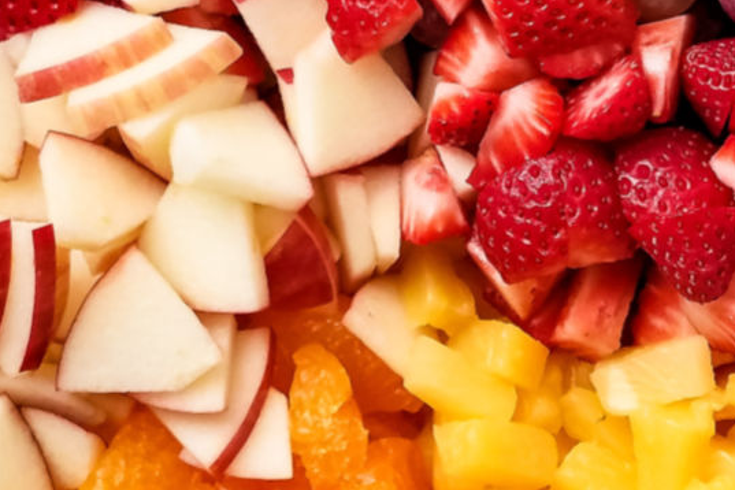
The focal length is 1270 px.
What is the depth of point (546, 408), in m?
0.24
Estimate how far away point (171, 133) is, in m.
0.22
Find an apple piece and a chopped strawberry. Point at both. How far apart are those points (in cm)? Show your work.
Apple piece: at (155, 80), depth ≈ 21.9 cm
Chopped strawberry: at (565, 7), depth ≈ 21.5 cm
Gap across the image ≈ 7.1 cm
Depth gap = 21.9 - 21.5 = 0.4 cm
Distance = √(gap across the image² + depth gap²) = √(7.1² + 0.4²) = 7.1 cm
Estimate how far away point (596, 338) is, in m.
0.23
